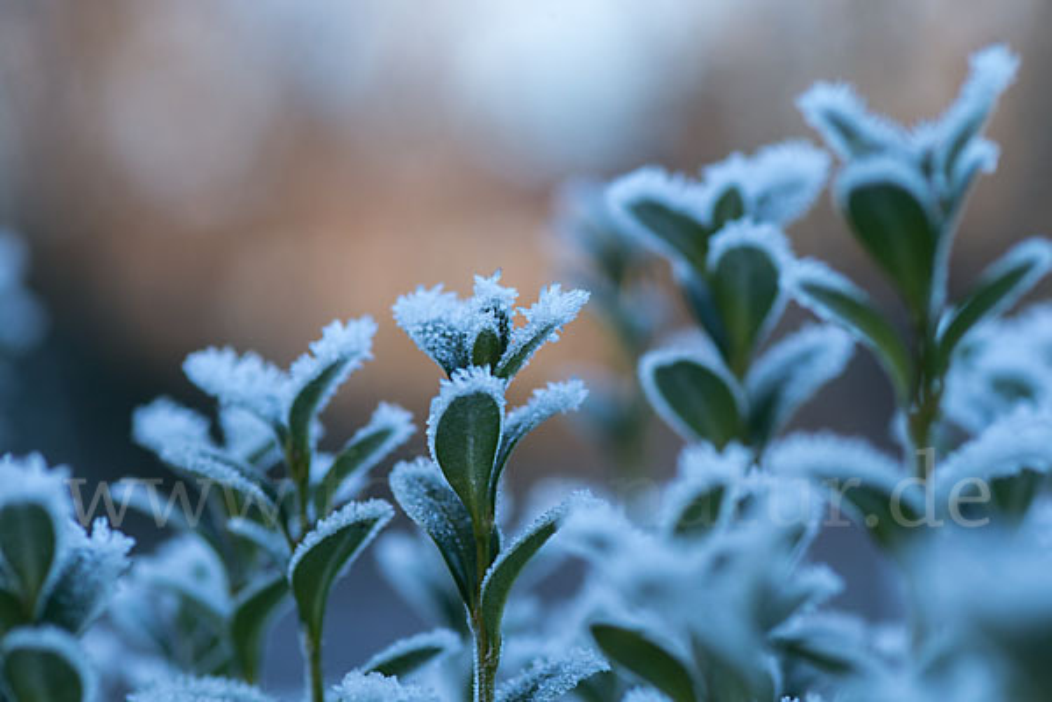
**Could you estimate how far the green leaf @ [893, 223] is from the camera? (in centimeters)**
around 19.0cm

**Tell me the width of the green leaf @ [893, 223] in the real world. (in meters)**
around 0.009m

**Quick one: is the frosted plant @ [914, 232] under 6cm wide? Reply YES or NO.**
YES

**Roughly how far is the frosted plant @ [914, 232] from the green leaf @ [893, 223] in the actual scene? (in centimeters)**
around 0.3cm

